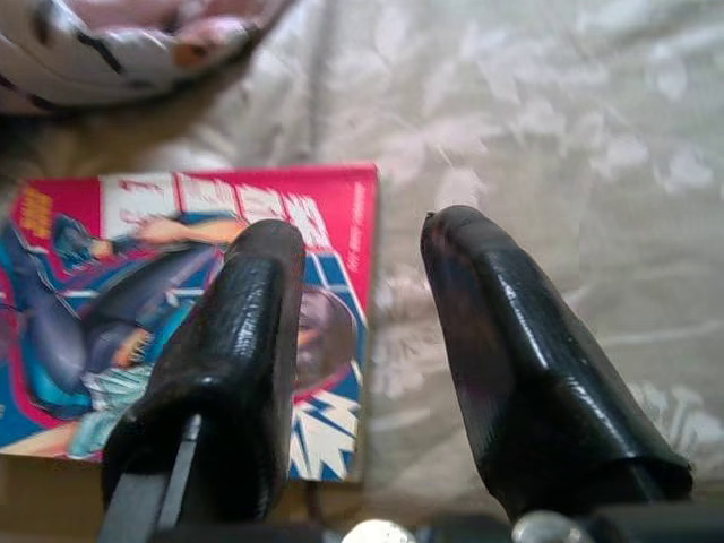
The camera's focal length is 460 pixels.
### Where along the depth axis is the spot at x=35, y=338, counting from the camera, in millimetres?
208

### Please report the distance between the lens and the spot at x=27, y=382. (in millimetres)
197

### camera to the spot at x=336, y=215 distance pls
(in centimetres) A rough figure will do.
21

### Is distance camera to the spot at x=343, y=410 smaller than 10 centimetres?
no

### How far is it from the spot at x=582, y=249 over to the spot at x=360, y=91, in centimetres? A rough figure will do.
15

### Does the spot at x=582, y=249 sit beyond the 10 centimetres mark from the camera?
yes

